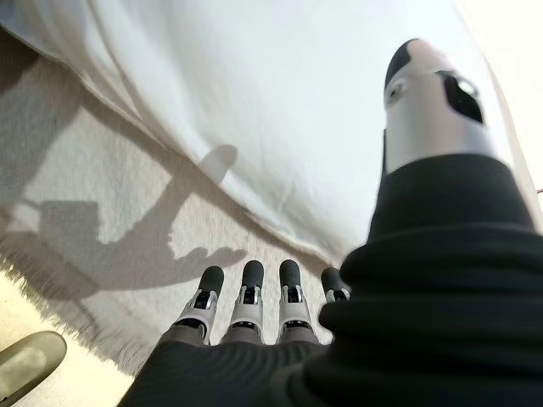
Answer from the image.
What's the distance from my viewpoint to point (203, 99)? Around 195 mm.
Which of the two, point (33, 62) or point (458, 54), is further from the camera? I'd go with point (458, 54).
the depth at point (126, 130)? It's about 205 mm away.
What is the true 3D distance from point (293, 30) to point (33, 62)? They're about 188 mm apart.
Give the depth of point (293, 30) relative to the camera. Maybe 181 mm.
